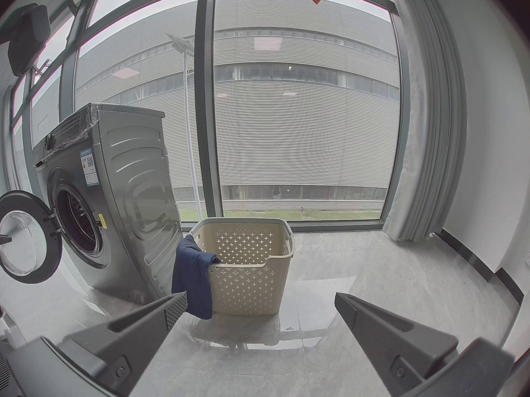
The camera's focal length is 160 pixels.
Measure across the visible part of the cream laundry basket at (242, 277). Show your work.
True size ≈ 41.6 cm
Opposite edges: (242, 315), (243, 217)
Size in pixels = √((243 − 242)² + (315 − 217)²) = 98 px
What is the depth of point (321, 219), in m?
1.283
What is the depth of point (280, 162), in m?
1.083
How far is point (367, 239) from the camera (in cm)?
109.8
